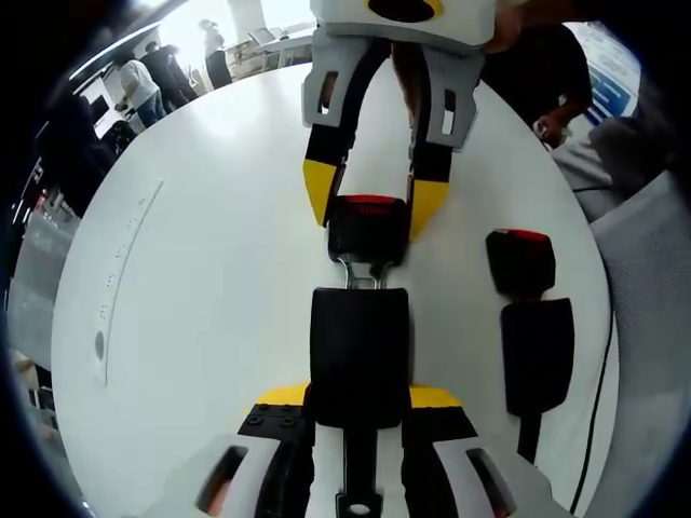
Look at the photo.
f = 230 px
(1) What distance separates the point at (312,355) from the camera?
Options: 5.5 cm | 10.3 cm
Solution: 10.3 cm
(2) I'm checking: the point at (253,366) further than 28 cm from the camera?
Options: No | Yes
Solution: No
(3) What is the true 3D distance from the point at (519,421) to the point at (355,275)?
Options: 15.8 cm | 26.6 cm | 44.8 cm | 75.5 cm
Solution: 15.8 cm
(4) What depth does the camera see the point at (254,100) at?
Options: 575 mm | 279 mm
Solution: 279 mm
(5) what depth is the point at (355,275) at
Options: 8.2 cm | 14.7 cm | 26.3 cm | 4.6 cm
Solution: 14.7 cm
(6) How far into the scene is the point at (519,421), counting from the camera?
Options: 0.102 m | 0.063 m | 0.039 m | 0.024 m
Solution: 0.102 m
